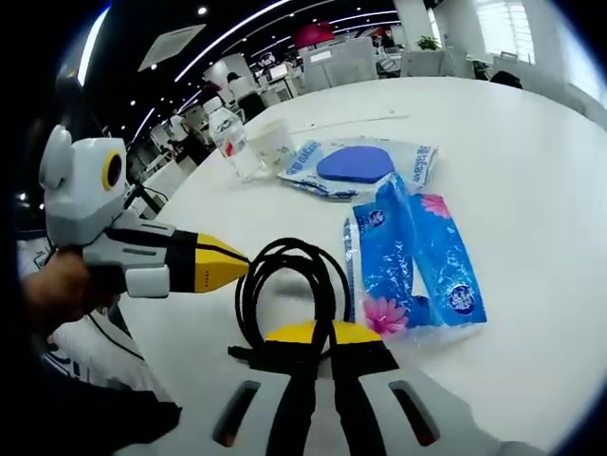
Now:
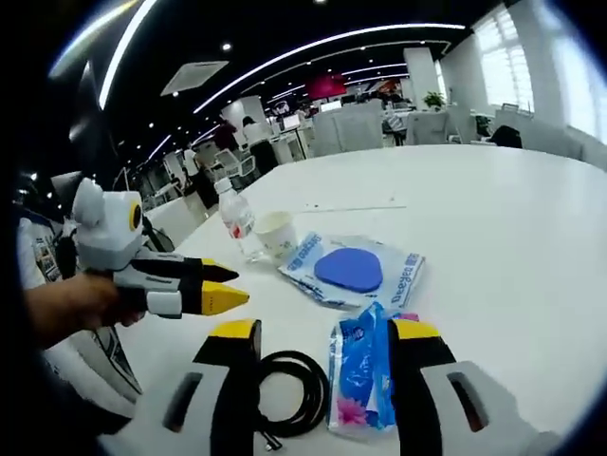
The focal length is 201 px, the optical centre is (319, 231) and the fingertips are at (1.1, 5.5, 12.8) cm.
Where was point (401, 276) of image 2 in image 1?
[416, 162]
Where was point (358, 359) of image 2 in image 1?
[381, 249]
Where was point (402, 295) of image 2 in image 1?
[421, 176]
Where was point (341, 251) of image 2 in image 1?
[344, 150]
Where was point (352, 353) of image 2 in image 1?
[373, 244]
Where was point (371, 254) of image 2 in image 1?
[377, 148]
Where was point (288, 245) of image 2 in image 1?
[286, 150]
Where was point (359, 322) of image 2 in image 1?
[377, 204]
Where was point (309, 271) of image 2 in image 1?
[311, 171]
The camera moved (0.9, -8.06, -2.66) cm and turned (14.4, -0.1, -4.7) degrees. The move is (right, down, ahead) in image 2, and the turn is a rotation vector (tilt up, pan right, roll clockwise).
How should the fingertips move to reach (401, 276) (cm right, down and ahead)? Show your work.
Match in image 1: (416, 162)
Lens distortion: too large to triangulate
Estimated depth ≈ 26.2 cm
Right of the camera ≈ 11.6 cm
Down from the camera ≈ 6.5 cm
From the fingertips = (right, down, depth) - fingertips = (11.6, 6.5, 26.2) - (1.1, 5.5, 12.8) = (10.5, 1.0, 13.4) cm
Between the fingers? no
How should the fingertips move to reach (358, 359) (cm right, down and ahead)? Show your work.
Match in image 1: (381, 249)
Lens distortion: too large to triangulate
Estimated depth ≈ 17.2 cm
Right of the camera ≈ 3.9 cm
Down from the camera ≈ 13.1 cm
From the fingertips = (right, down, depth) - fingertips = (3.9, 13.1, 17.2) - (1.1, 5.5, 12.8) = (2.8, 7.6, 4.4) cm
Between the fingers? no
